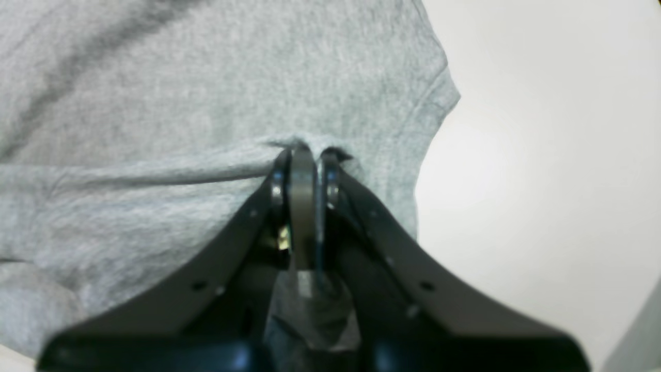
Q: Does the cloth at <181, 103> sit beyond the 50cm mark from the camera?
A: no
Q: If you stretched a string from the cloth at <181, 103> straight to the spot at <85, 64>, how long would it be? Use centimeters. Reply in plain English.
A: roughly 7.3cm
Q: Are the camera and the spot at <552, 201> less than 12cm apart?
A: no
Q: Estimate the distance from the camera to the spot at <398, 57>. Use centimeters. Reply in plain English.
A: Looks like 17.6cm.
